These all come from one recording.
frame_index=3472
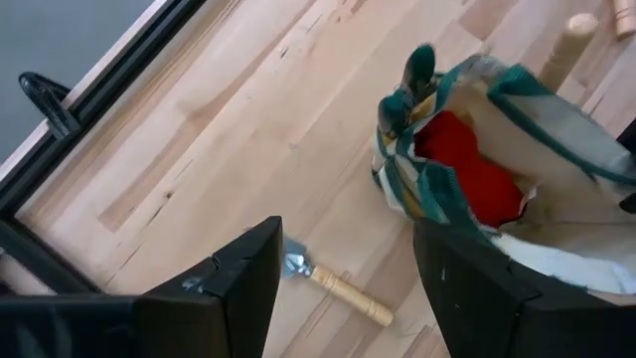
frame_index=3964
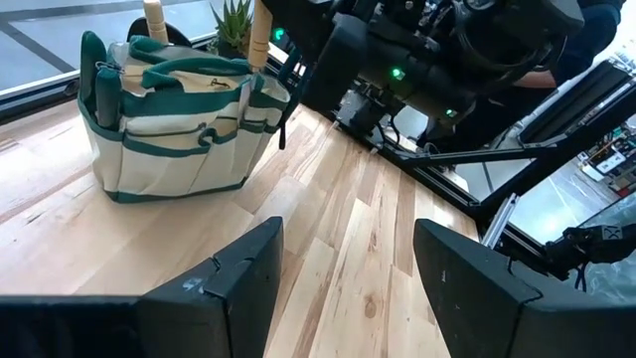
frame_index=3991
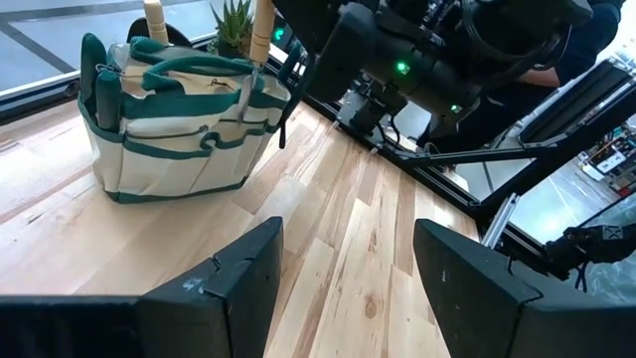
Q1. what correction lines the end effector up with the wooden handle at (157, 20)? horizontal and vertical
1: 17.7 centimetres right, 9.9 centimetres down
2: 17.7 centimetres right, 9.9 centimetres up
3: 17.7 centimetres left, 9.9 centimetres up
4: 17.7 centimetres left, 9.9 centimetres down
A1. 3: 17.7 centimetres left, 9.9 centimetres up

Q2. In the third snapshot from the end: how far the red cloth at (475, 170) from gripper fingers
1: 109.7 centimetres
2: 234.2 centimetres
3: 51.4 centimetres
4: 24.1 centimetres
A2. 4: 24.1 centimetres

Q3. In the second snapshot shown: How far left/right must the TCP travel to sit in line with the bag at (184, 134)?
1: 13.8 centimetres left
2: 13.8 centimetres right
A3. 1: 13.8 centimetres left

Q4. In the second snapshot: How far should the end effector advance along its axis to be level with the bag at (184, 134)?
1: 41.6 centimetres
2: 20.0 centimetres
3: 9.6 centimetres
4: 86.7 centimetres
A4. 2: 20.0 centimetres

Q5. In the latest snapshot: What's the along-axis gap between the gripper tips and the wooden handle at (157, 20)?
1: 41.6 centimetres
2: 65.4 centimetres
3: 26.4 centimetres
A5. 3: 26.4 centimetres

